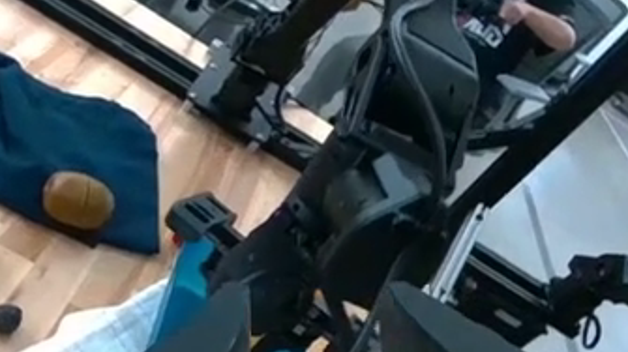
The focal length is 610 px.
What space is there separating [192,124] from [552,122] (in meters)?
0.476

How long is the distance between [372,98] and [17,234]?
1.186ft

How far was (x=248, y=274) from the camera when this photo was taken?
379 mm

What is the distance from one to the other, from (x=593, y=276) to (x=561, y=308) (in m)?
0.079

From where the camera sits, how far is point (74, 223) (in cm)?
56.3

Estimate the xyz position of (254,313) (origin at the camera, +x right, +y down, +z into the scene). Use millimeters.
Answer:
(-37, 84, 366)

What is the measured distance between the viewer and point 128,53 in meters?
0.843

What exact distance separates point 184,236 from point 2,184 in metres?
0.230

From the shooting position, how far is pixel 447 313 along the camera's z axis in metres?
0.093

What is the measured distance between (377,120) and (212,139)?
492 mm

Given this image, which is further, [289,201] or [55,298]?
[55,298]

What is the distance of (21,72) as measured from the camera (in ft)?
2.155

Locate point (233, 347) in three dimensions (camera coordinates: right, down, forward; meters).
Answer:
(-0.011, 0.023, 0.078)

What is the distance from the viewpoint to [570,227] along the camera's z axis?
3.771 m

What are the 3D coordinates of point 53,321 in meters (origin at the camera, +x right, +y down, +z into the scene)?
(-0.221, 0.123, 0.494)

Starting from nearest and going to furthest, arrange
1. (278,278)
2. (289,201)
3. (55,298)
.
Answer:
1. (278,278)
2. (289,201)
3. (55,298)

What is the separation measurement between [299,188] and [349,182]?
61mm

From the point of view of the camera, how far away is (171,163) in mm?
741

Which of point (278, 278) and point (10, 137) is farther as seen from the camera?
point (10, 137)

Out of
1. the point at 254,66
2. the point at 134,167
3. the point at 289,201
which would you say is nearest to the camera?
the point at 289,201

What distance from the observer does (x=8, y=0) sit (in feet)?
2.605

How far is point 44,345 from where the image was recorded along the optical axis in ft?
1.474
